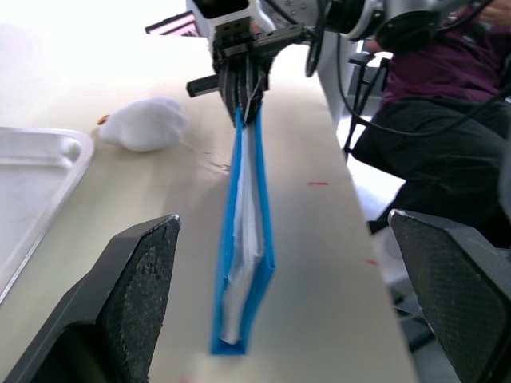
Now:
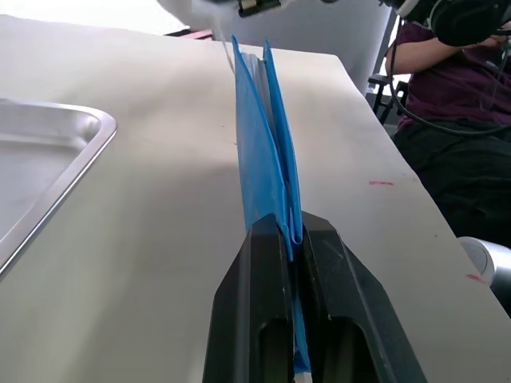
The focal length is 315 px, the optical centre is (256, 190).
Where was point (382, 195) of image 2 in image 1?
[316, 196]
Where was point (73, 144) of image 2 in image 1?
[61, 164]
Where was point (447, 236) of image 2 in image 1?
[360, 233]
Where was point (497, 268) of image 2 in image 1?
hidden
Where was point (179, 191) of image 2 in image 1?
[148, 201]
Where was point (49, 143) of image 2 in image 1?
[40, 162]
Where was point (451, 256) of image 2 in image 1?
[358, 247]
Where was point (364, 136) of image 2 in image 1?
[314, 138]
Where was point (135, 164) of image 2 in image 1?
[113, 178]
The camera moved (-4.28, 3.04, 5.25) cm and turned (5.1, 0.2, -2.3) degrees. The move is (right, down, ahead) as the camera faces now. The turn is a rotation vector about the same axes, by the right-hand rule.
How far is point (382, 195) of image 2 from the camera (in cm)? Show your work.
In image 1: (316, 196)
Lens distortion: small
Without the rotation = (316, 196) rotated by (-5.1, -0.2, 2.3) degrees = (314, 227)
Disparity in x = 314 - 382 = -68 px
Pixels from centre = 314 - 256 = 58 px
Depth = (focal length * move right - pixels from centre * move ahead) / disparity = (315 * (-4.28) - 58 * 5.25) / (-68) = (-1348.2 - 304.5) / (-68) = -1652.7 / (-68) = 24.3 cm
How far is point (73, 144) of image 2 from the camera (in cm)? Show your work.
In image 1: (61, 164)
Lens distortion: small
Without the rotation = (61, 164) rotated by (-5.1, -0.2, 2.3) degrees = (61, 184)
Disparity in y = 184 - 144 = 40 px
Pixels from centre = 184 - 190 = -6 px
Depth = (focal length * move down - pixels from centre * move ahead) / disparity = (315 * 3.04 - (-6) * 5.25) / 40 = (957.6 - (-31.5)) / 40 = 989.1 / 40 = 24.7 cm
